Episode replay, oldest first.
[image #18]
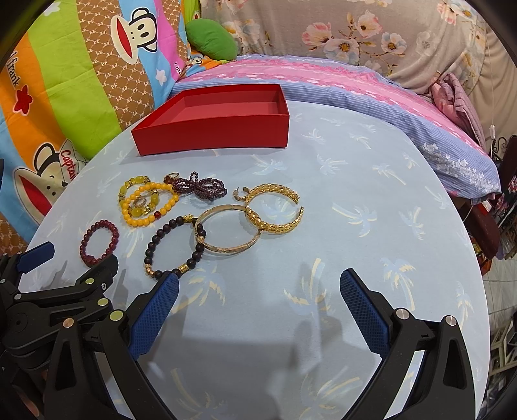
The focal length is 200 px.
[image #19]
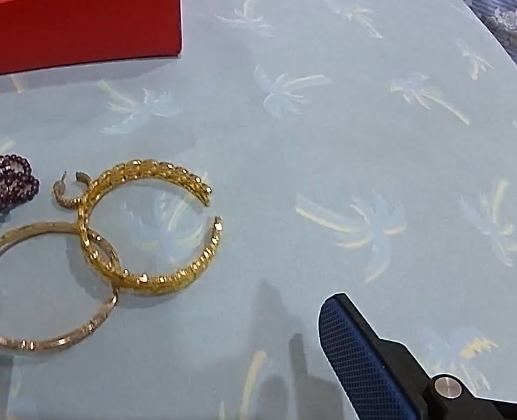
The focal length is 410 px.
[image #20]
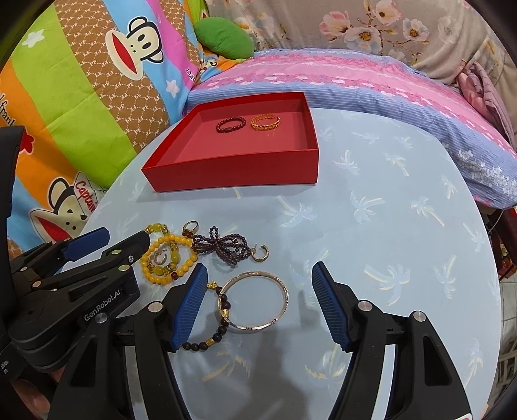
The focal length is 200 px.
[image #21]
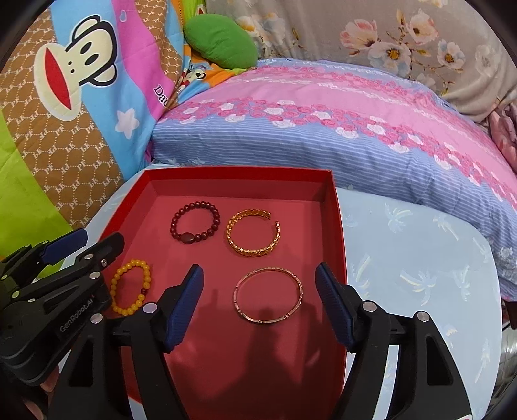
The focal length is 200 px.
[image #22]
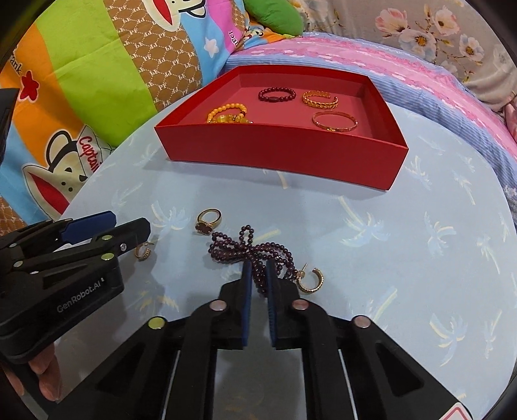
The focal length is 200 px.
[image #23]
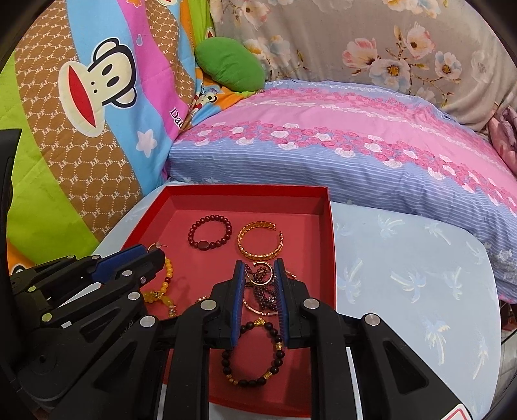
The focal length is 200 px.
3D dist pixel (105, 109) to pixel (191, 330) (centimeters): 41
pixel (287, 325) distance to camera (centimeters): 7
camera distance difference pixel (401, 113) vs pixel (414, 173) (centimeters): 25
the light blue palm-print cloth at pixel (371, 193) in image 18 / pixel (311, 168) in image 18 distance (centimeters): 8
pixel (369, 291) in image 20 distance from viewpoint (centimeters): 15
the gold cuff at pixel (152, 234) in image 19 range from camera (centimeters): 16
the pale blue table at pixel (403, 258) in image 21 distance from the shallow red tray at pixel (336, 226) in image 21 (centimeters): 10
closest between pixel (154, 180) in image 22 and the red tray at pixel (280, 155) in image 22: red tray at pixel (280, 155) in image 22
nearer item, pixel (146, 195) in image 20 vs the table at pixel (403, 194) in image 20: table at pixel (403, 194) in image 20
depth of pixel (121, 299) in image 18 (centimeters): 13
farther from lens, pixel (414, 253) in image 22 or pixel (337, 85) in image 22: pixel (337, 85) in image 22
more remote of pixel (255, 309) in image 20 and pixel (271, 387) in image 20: pixel (255, 309) in image 20
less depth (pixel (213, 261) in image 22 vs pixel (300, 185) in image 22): pixel (213, 261) in image 22
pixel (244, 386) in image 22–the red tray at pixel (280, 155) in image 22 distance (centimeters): 18
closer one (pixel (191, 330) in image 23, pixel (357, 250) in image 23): pixel (191, 330) in image 23
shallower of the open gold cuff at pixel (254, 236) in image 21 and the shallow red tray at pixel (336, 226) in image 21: shallow red tray
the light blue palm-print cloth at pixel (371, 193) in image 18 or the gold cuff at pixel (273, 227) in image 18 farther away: light blue palm-print cloth
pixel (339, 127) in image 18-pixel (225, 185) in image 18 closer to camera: pixel (225, 185) in image 18
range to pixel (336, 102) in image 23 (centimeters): 57
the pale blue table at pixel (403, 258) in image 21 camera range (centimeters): 17
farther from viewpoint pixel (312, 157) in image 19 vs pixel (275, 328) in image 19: pixel (312, 157) in image 19
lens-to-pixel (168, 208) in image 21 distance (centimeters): 25
